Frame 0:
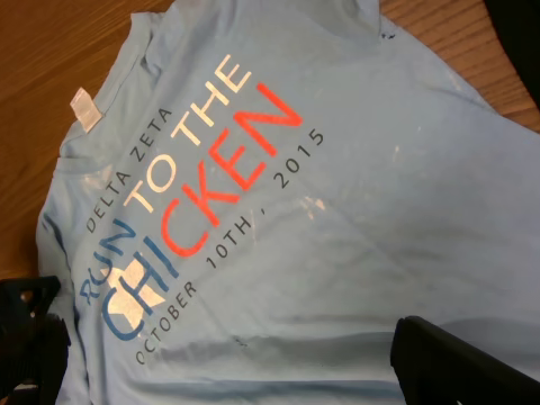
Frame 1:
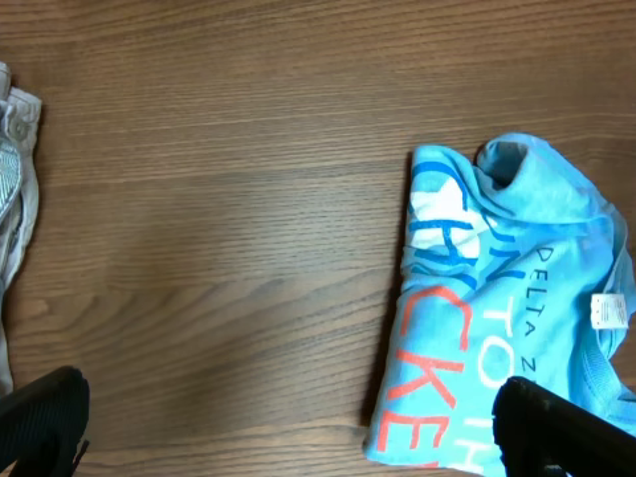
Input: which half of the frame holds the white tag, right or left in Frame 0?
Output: left
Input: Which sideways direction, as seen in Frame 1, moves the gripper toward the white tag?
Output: right
